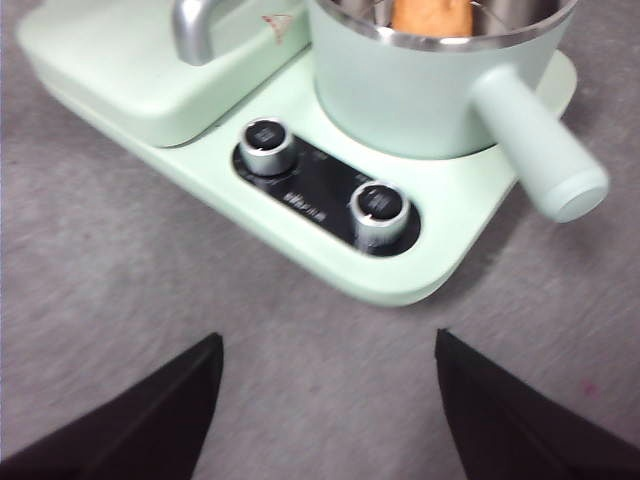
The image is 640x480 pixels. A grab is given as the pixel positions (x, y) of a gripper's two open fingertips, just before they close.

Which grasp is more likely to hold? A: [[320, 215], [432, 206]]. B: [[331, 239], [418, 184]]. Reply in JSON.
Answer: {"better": "A", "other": "blocked"}

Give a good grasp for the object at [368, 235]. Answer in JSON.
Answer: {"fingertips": [[332, 213], [424, 223]]}

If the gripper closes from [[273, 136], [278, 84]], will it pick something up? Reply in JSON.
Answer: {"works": false, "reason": "finger_hits_object"}

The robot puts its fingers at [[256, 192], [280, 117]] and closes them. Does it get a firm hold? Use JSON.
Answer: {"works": false, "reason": "blocked"}

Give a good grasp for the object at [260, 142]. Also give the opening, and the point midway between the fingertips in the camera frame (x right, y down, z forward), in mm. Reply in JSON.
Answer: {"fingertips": [[256, 195], [262, 115]], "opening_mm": 69, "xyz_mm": [-45, -56, 295]}

